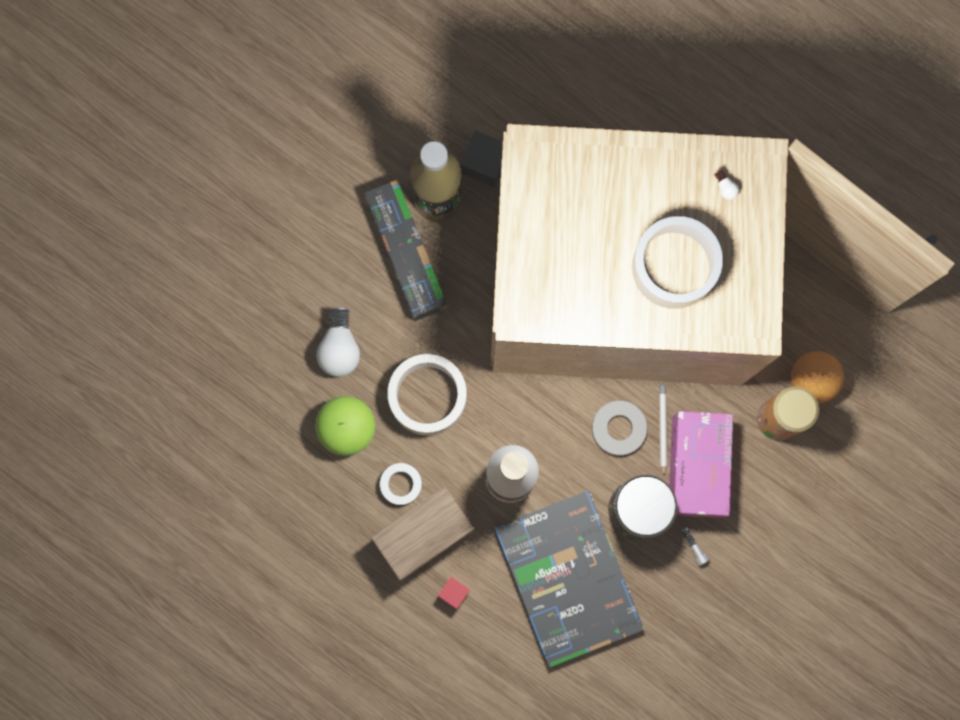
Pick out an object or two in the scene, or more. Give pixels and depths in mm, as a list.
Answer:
- bulb (726, 185): 1957 mm

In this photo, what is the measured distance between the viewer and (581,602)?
2193 millimetres

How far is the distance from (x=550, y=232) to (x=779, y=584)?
1.848 feet

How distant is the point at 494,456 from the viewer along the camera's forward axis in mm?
2083

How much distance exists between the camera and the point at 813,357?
2.197m

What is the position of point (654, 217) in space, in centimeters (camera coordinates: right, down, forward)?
(19.1, -15.6, 196.9)

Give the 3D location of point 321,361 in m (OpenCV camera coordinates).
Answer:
(-0.194, 0.002, 2.202)

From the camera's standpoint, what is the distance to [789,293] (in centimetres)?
225.8

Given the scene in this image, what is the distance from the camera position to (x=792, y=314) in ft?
7.398

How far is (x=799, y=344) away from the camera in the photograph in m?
2.250

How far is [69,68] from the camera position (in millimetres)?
2290

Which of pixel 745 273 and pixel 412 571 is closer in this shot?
pixel 745 273

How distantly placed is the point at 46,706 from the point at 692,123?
1.079 m

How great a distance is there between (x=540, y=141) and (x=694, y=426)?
417mm

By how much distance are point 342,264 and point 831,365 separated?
0.617 meters

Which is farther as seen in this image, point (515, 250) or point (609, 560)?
point (609, 560)

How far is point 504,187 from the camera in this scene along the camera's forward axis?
1973mm
